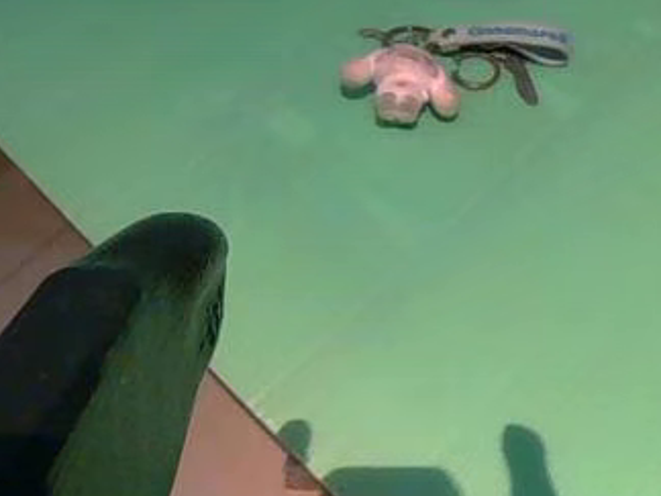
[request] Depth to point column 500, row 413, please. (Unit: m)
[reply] 0.29 meters
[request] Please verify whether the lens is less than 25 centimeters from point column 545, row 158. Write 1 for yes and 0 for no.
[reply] 0
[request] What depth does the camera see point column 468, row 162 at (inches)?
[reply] 13 inches
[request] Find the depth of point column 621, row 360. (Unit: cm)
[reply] 29 centimeters
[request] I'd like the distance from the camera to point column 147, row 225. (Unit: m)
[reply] 0.10 meters
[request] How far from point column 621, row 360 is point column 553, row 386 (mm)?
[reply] 27 millimeters
